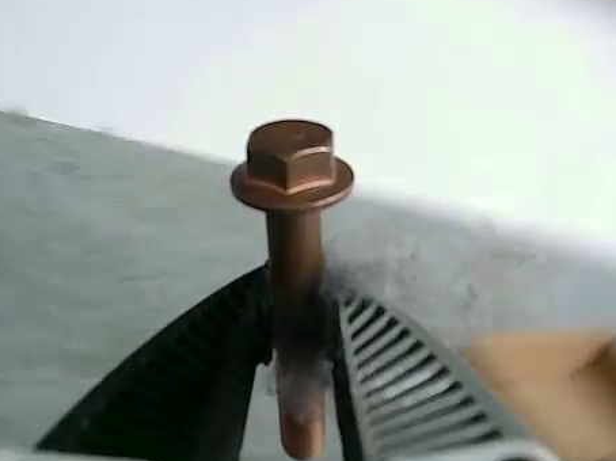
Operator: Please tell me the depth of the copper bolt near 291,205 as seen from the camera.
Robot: 103 mm
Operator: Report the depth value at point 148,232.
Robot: 373 mm
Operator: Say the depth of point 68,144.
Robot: 429 mm
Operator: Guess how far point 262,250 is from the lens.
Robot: 403 mm
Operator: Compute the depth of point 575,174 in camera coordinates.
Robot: 588 mm
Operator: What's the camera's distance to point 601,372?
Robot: 411 mm
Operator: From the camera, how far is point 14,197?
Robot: 353 mm
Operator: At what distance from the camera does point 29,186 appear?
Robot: 368 mm
